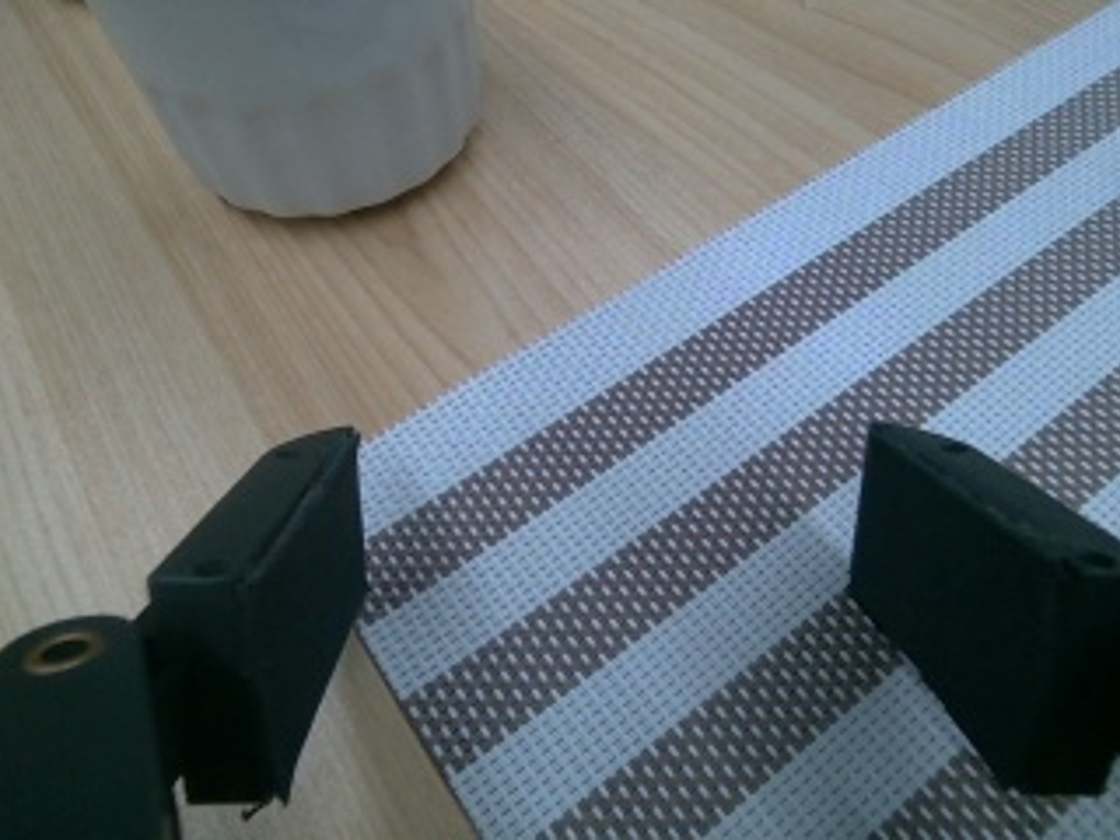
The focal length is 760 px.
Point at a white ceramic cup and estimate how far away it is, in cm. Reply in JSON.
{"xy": [313, 96], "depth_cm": 12.0}
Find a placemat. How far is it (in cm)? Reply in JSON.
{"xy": [1006, 288], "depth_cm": 13.1}
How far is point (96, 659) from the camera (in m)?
0.06
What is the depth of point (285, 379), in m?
0.13
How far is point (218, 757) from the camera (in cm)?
6.6
